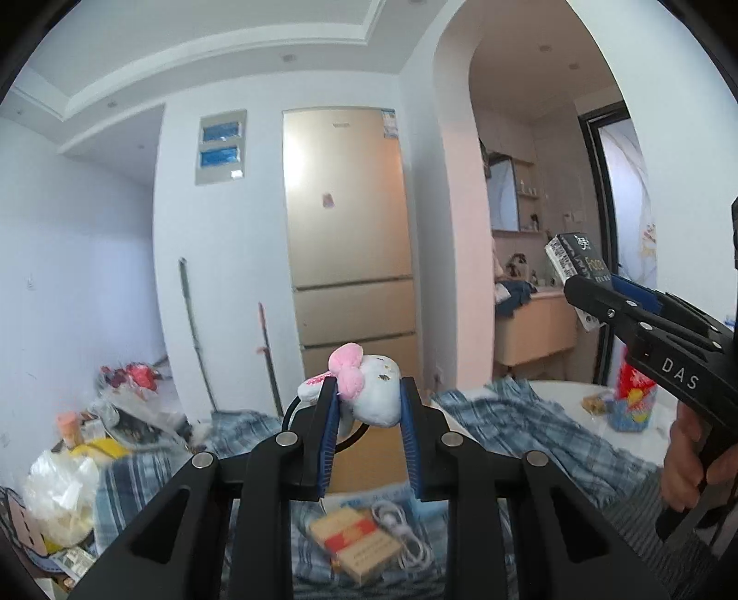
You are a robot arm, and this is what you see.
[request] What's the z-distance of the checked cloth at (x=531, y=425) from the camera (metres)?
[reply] Somewhere near 0.409 metres.
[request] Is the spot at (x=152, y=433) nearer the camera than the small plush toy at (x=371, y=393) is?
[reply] no
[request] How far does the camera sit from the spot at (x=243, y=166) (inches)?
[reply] Approximately 56.7 inches.
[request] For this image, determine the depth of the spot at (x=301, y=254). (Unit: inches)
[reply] The camera is 44.0 inches from the spot at (x=301, y=254).
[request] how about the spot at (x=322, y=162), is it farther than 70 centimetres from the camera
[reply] yes
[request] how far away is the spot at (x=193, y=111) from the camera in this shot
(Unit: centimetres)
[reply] 127.3 centimetres from the camera.
